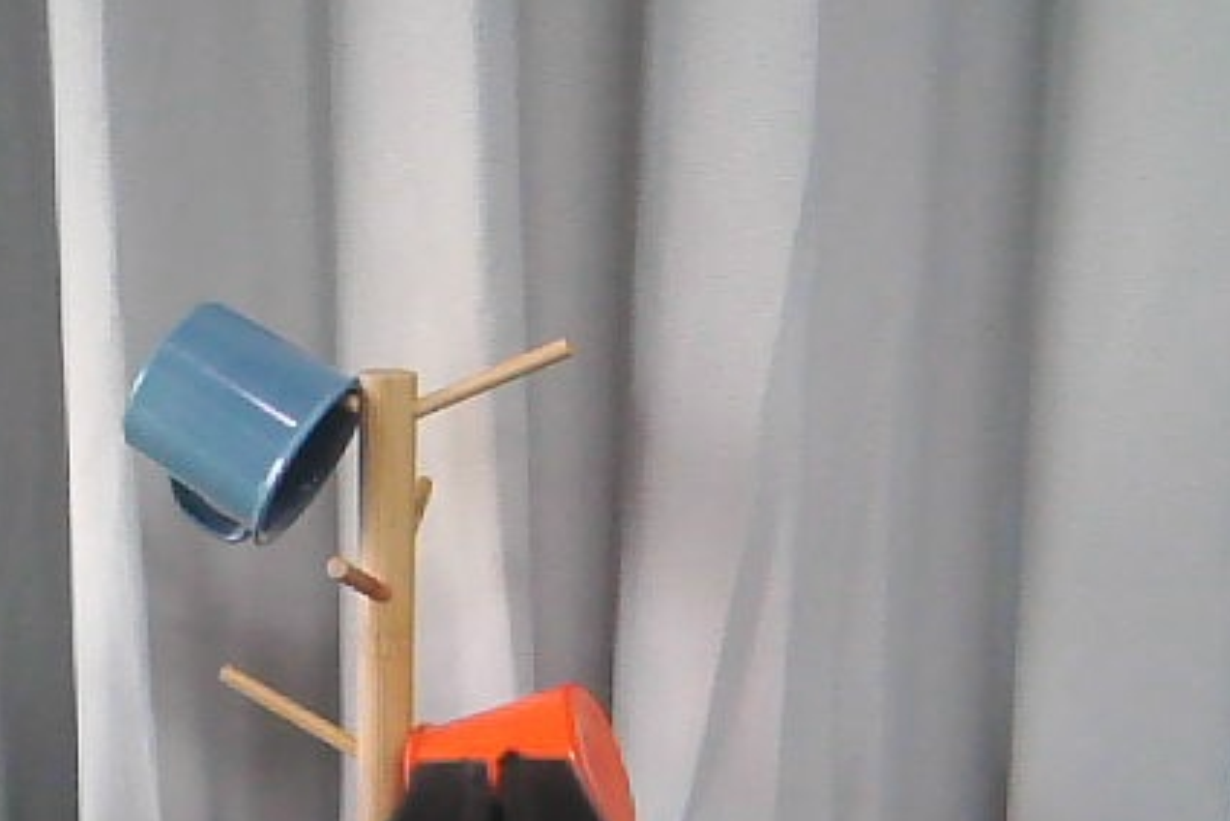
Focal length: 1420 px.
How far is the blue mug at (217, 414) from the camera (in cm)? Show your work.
True span ≈ 8.0 cm
Edge pixels: (145, 369), (323, 480)
Span in the image = √((323 − 145)² + (480 − 369)²) = 210 px
Distance = focal length × true span / span in the image = 1420 × 8.0 / 210 = 54.1 cm
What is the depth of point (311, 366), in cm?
56.6
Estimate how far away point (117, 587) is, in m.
0.70
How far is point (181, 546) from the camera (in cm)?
70.8
